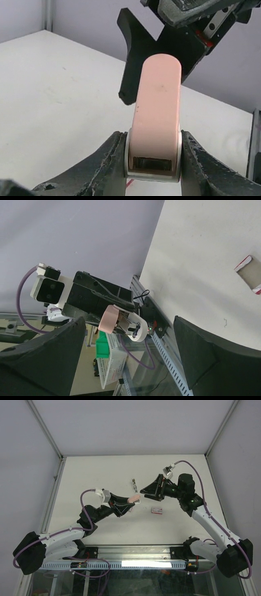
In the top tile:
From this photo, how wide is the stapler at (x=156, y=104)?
I'd put it at 22 millimetres.

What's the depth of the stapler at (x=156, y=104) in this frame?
Roughly 131 millimetres from the viewpoint.

